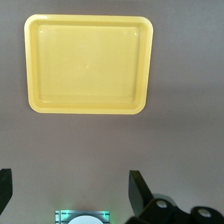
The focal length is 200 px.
Input: The yellow tray at x=89, y=18 - right of the hand or not? Yes or no?
Output: Yes
